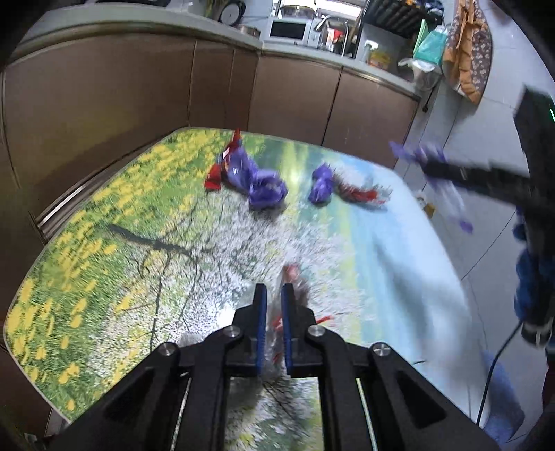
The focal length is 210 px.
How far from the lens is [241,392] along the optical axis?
0.118 meters

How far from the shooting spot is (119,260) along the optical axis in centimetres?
17.5

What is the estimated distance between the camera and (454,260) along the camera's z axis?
0.576 m

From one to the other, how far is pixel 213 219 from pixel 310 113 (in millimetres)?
1037

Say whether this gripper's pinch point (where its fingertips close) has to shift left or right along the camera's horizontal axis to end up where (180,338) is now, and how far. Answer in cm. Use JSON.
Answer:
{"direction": "left", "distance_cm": 7.2}

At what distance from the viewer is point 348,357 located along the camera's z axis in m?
0.063

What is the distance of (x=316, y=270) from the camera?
21.2 centimetres

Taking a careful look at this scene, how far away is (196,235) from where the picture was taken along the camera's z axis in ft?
0.722

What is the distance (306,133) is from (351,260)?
105.5 centimetres

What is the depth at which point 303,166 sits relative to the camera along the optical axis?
38.8cm

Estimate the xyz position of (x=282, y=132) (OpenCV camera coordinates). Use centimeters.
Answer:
(4.7, -58.0, 112.9)

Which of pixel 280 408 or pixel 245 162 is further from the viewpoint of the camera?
pixel 245 162

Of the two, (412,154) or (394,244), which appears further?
(394,244)

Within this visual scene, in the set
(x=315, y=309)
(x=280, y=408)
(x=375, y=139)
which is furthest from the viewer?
(x=375, y=139)

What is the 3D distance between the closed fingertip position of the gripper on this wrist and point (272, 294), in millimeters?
54

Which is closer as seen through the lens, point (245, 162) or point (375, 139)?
point (245, 162)

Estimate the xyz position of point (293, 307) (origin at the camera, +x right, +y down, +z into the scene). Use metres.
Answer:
(0.009, 0.033, 0.092)

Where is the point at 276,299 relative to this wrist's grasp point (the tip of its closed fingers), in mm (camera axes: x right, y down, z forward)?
(2, 19, 40)

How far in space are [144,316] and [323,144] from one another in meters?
1.192

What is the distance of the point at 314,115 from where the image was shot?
1.017 m

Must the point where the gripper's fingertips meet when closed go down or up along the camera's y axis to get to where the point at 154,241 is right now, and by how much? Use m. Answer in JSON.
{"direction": "up", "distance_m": 0.027}

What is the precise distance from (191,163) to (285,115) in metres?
0.919

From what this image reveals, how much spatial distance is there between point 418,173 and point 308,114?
0.668 m

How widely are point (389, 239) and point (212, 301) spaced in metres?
0.243

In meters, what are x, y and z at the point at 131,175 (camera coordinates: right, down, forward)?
(-0.239, -0.098, 0.290)

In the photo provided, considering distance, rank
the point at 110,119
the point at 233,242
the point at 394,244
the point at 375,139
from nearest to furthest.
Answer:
the point at 233,242 < the point at 394,244 < the point at 110,119 < the point at 375,139

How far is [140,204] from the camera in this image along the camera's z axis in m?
0.242
